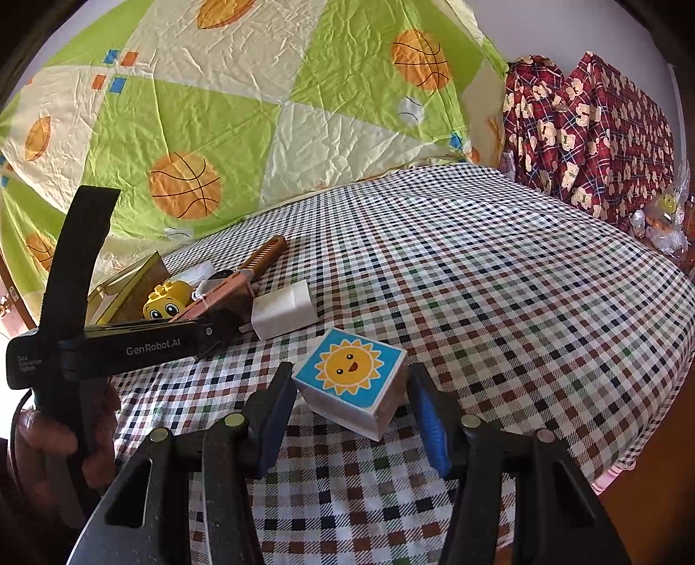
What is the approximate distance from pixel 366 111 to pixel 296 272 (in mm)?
391

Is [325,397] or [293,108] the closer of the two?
[325,397]

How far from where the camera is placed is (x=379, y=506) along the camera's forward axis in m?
0.085

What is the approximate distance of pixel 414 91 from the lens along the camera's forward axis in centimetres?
42.1

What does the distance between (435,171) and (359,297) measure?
1.216ft

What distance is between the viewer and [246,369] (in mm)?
172

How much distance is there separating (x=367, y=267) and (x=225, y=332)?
13.7cm

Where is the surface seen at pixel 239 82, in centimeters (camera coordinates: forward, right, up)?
(34.5, -20.9, 40.7)

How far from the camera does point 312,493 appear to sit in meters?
0.095

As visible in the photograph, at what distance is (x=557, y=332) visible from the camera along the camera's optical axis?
131 mm

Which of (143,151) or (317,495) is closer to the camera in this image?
(317,495)

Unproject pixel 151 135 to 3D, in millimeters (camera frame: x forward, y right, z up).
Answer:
(339, -393, 323)

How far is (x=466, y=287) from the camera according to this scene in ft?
0.618

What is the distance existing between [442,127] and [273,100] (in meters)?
0.356

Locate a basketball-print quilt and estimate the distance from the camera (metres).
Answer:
(261,108), 0.387 metres

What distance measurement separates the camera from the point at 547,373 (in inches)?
4.39

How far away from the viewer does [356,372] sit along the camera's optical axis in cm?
10.0

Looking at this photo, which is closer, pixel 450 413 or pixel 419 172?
pixel 450 413
